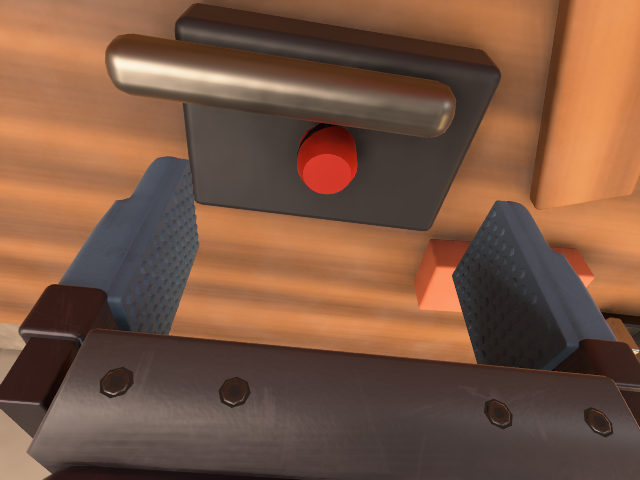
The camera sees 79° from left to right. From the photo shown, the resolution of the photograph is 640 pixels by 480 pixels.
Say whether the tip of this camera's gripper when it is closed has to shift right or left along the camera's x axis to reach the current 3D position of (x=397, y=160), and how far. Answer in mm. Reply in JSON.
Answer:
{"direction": "right", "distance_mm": 30}

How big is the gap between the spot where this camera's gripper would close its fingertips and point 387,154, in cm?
6.2

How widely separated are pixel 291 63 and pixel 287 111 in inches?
0.65

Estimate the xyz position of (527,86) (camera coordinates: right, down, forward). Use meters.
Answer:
(0.098, -0.072, 0.182)

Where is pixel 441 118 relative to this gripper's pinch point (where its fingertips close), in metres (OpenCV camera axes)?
(0.039, -0.040, 0.012)

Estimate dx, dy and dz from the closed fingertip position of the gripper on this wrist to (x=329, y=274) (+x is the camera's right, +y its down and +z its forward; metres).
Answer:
(0.001, 0.030, 0.149)

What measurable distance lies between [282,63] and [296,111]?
17 millimetres

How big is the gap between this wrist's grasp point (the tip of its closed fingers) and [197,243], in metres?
0.049

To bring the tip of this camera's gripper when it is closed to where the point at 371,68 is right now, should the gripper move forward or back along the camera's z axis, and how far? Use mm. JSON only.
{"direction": "forward", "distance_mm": 19}

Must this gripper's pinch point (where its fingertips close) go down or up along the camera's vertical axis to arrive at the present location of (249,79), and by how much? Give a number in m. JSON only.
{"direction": "up", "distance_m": 0.051}

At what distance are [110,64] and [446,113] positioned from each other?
0.120 m

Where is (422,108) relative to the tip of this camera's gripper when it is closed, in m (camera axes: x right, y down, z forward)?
(0.032, -0.043, 0.010)

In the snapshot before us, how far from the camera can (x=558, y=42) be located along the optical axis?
0.162 meters

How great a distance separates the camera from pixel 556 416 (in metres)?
0.065

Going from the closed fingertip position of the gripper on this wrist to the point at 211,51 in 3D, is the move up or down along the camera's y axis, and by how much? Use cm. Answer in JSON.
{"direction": "up", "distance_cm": 6.1}

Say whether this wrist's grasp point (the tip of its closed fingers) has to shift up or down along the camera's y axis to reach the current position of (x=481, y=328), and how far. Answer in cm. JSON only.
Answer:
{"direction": "down", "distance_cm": 3.3}

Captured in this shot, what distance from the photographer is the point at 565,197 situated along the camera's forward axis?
21.1cm

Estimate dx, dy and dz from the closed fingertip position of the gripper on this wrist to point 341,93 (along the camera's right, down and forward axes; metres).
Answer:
(0.002, -0.047, 0.007)

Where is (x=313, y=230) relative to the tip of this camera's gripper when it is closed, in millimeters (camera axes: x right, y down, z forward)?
(-10, -1, 119)

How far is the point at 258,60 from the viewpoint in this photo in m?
0.136
